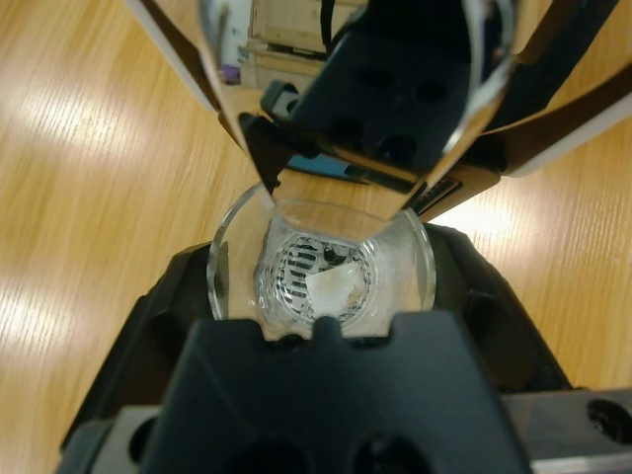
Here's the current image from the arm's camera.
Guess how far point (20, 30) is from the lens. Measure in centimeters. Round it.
23
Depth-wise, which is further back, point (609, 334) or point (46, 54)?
point (46, 54)
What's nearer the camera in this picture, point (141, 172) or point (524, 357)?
point (524, 357)
